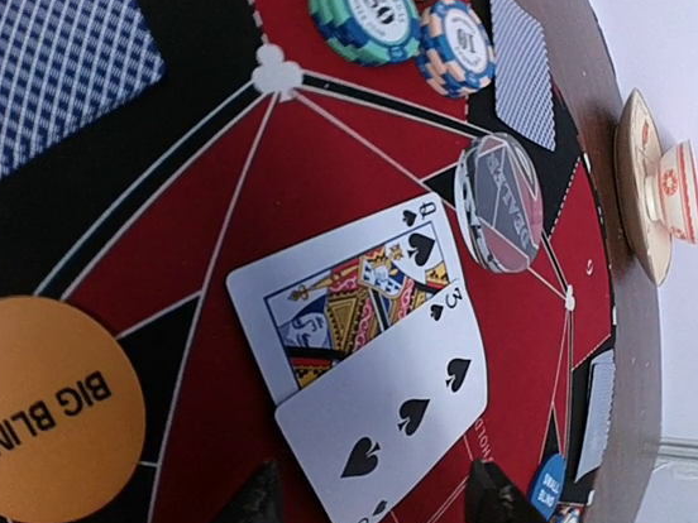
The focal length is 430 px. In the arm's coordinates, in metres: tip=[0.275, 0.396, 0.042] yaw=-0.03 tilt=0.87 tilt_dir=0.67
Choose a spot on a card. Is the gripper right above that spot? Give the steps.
Card: at (368, 430)
Going straight down, the gripper lands at: (322, 460)
Gap right in the image: about 0.017 m
Gap up in the image: about 0.006 m
Image right, in the arm's axes = (cos(yaw), sin(yaw)) = (cos(-0.03), sin(-0.03)) = (1.000, -0.030)
Image up, in the arm's axes = (-sin(yaw), cos(yaw)) = (0.030, 1.000)
Move = gap right * image right + gap up * image up = 0.017 * (1.000, -0.030) + 0.006 * (0.030, 1.000) = (0.017, 0.005) m
Target = tip + move = (0.275, 0.396) + (0.017, 0.005) = (0.292, 0.401) m
Distance to move = sqrt(0.017^2 + 0.005^2) = 0.018 m
Lined up (within 0.02 m)? 0.018 < 0.02, so yes
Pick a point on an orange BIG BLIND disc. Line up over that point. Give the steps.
Orange BIG BLIND disc: at (51, 394)
Going straight down, the gripper lands at: (322, 460)
Gap right in the image: about -0.068 m
Gap up in the image: about 0.025 m
Image right, in the arm's axes = (cos(yaw), sin(yaw)) = (cos(-0.03), sin(-0.03)) = (1.000, -0.030)
Image up, in the arm's axes = (-sin(yaw), cos(yaw)) = (0.030, 1.000)
Move = gap right * image right + gap up * image up = -0.068 * (1.000, -0.030) + 0.025 * (0.030, 1.000) = (-0.067, 0.027) m
Target = tip + move = (0.275, 0.396) + (-0.067, 0.027) = (0.208, 0.423) m
Distance to move = sqrt((-0.067)^2 + 0.027^2) = 0.072 m
Lined up to begin with (within 0.02 m)? 0.072 >= 0.02, so no
